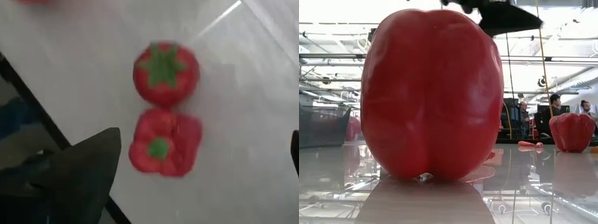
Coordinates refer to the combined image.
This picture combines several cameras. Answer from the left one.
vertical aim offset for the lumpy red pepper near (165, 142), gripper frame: Down: 69mm
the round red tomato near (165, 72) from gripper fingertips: 136mm
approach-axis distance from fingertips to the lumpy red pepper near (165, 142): 108mm
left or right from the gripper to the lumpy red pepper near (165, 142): Left
